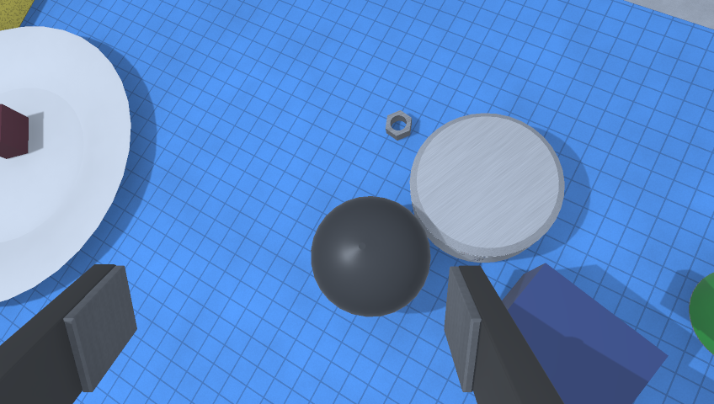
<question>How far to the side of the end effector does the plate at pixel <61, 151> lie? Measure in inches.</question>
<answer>Around 7.9 in left.</answer>
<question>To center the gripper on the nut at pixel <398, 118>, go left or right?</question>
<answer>My answer: right.</answer>
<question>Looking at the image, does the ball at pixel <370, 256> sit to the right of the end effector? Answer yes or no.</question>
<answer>yes</answer>
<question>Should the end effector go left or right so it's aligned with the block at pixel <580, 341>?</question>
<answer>The answer is right.</answer>
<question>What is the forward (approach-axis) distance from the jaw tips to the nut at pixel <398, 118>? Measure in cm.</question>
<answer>Looks like 20.4 cm.</answer>
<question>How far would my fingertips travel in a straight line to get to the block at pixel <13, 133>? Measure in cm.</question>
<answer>About 32.7 cm from the block at pixel <13, 133>.</answer>
